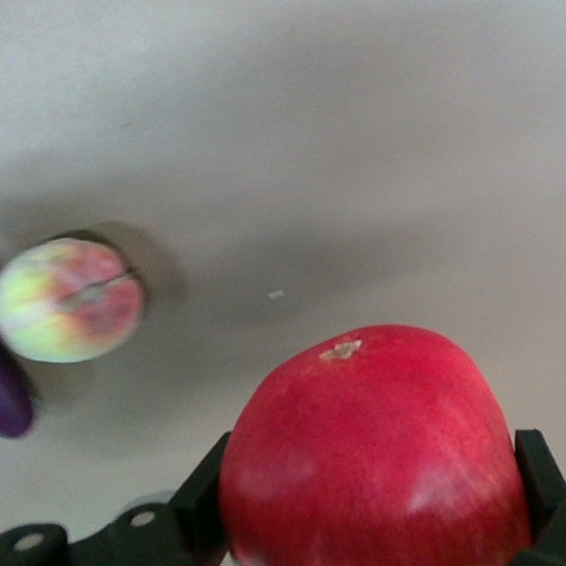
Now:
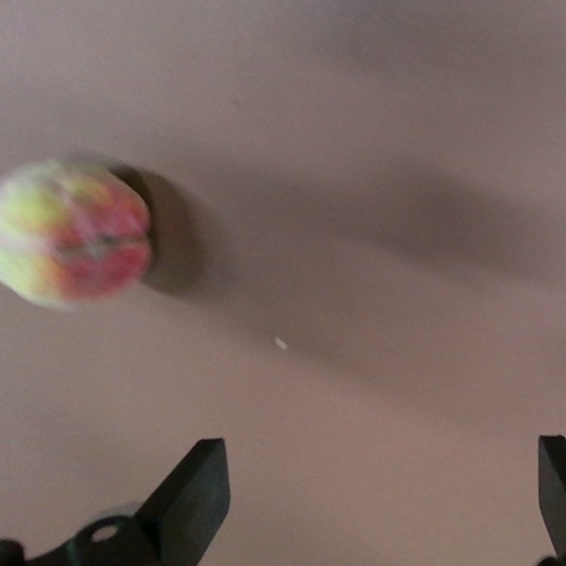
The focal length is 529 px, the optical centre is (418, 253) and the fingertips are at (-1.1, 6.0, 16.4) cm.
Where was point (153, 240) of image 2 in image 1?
[134, 273]
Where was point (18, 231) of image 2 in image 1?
[21, 306]
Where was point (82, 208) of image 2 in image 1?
[61, 267]
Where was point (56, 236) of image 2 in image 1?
[51, 293]
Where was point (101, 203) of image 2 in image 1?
[75, 259]
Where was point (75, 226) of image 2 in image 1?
[62, 281]
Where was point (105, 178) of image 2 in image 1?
[68, 242]
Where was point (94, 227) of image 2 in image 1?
[79, 278]
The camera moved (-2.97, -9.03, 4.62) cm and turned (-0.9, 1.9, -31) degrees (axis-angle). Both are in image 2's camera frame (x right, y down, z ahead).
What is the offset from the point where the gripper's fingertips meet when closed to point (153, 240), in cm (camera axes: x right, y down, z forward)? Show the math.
In image 1: (134, 273)
Lens distortion: small
With the camera's turn undone = (134, 273) rotated by (0.9, -1.9, 31) degrees = (145, 109)
Disparity in y = 109 − 240 = -131 px
Pixels from centre = 109 − 253 = -144 px
Depth = (focal length × move down − pixels from centre × move ahead) ÷ disparity = (529 × (-9.03) − (-144) × 4.62) ÷ (-131) = (-4776.87 − (-665.28)) ÷ (-131) = -4111.59 ÷ (-131) = 31.4 cm
Right of the camera = (x − centre x) × depth ÷ focal length = (153 − 418) × 31.4 ÷ 529 = -15.7 cm
Down from the camera = (y − centre y) × depth ÷ focal length = (240 − 253) × 31.4 ÷ 529 = -0.8 cm
From the fingertips = (right, down, depth) − fingertips = (-15.7, -0.8, 31.4) − (-1.1, 6.0, 16.4) = (-14.6, -6.8, 15.0) cm
Would closing now pinch that exact spot? no
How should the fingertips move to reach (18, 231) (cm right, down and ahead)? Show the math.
In image 1: (21, 306)
Lens distortion: small
With the camera's turn undone = (21, 306) rotated by (0.9, -1.9, 31) degrees = (26, 77)
Disparity in y = 77 − 231 = -154 px
Pixels from centre = 77 − 253 = -176 px
Depth = (focal length × move down − pixels from centre × move ahead) ÷ disparity = (529 × (-9.03) − (-176) × 4.62) ÷ (-154) = (-4776.87 − (-813.12)) ÷ (-154) = -3963.75 ÷ (-154) = 25.7 cm
Right of the camera ≈ -19.7 cm
Down from the camera ≈ -1.1 cm
From the fingertips = (right, down, depth) − fingertips = (-19.7, -1.1, 25.7) − (-1.1, 6.0, 16.4) = (-18.6, -7.1, 9.3) cm
Would closing now pinch that exact spot? no
